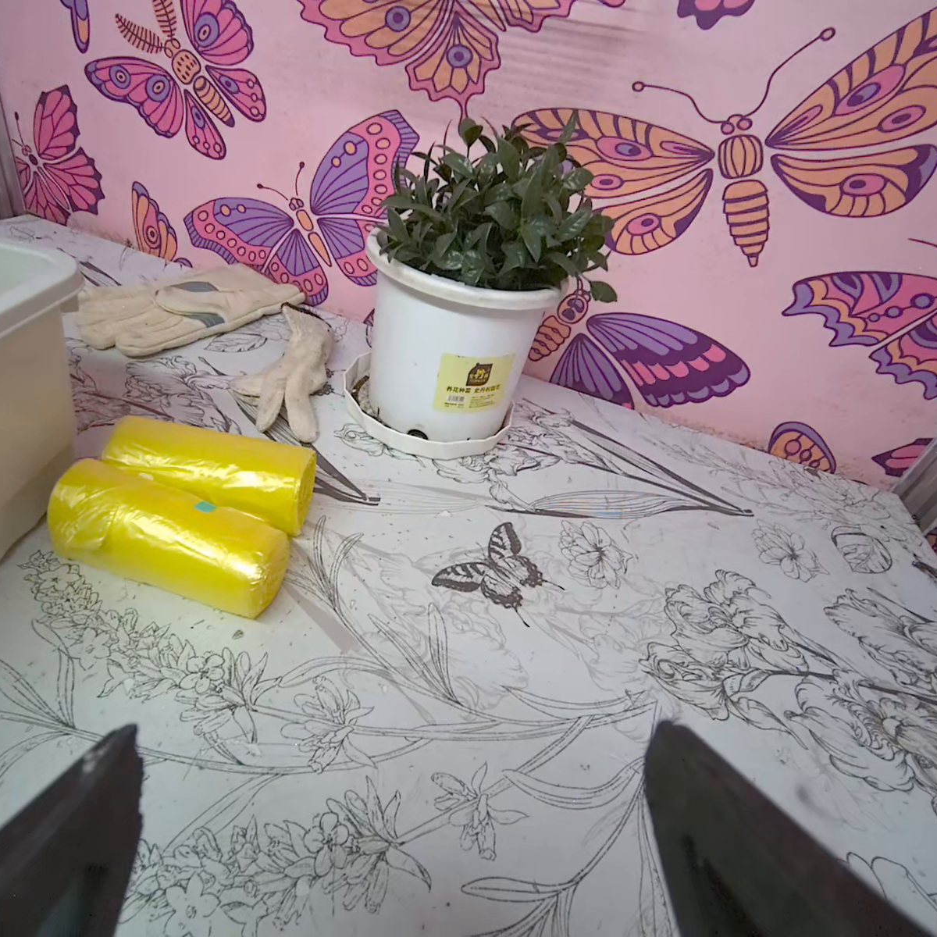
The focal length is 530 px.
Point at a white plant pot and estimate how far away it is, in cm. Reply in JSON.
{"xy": [453, 333], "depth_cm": 39.9}
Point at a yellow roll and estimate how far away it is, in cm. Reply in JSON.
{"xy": [130, 525], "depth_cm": 29.3}
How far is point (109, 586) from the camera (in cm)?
30.9
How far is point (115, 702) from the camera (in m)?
0.260
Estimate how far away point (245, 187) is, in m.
0.649
